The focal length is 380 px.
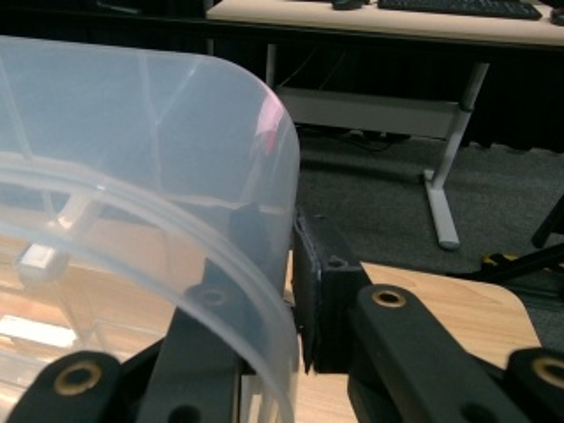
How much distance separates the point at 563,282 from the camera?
137.4 cm

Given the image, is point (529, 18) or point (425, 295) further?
point (529, 18)

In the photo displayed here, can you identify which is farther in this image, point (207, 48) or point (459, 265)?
point (207, 48)

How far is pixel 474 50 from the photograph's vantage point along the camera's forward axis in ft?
3.044

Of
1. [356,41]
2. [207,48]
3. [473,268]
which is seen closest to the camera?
[356,41]

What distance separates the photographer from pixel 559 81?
187.2 centimetres

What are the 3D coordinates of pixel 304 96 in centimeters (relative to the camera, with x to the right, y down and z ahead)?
(8.7, -47.7, 159.6)

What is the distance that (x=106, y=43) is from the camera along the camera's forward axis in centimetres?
132.4

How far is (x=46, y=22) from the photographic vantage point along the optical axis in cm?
99.3

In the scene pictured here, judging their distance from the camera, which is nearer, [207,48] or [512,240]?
[512,240]

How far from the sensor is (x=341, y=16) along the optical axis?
1044mm

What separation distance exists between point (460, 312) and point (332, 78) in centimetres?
157.7

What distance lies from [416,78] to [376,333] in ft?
6.410

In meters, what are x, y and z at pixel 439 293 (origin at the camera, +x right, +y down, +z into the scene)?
(0.166, 0.087, 0.423)

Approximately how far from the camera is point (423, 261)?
141.6 centimetres

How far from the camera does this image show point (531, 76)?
1860 millimetres

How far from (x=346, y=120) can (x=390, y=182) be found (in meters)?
0.364

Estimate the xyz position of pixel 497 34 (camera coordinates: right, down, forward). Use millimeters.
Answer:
(520, -430, 977)

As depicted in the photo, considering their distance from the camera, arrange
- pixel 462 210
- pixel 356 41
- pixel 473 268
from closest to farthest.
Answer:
pixel 356 41
pixel 473 268
pixel 462 210

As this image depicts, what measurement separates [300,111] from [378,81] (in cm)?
44.9

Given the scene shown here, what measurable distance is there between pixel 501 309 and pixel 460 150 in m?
1.839

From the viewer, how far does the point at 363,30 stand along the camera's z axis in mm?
940

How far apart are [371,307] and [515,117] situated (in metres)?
2.273
